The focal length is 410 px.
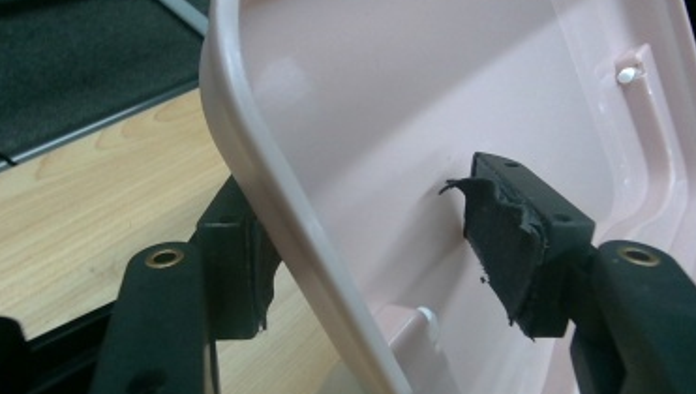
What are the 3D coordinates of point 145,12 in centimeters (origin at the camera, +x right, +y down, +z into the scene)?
(-73.2, -66.8, 146.4)

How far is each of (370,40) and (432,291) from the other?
0.081 m

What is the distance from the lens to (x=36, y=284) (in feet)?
0.748

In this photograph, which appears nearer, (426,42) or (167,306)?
(167,306)

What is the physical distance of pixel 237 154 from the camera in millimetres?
73

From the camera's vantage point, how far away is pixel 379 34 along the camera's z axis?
0.417ft

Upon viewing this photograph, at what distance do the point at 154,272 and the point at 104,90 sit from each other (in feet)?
4.491

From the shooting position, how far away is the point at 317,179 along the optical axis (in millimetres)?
104

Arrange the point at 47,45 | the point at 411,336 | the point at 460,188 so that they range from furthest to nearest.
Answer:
the point at 47,45 → the point at 460,188 → the point at 411,336

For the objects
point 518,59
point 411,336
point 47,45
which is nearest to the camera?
point 411,336

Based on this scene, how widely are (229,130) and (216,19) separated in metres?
0.019

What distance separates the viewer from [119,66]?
1.276 m

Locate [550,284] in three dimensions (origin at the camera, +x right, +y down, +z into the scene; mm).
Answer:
(41, 18, 83)

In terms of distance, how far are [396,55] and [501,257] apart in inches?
2.87

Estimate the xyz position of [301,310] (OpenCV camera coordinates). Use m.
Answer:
(-0.029, 0.070, 0.252)

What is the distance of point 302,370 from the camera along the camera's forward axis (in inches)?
9.09

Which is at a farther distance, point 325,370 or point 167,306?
point 325,370

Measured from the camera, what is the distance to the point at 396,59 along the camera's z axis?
13.2cm

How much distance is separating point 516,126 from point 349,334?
13.6 centimetres

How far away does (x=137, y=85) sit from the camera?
1245 millimetres

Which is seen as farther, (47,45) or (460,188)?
(47,45)

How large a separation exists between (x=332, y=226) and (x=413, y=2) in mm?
87

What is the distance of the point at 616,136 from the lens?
22.4cm
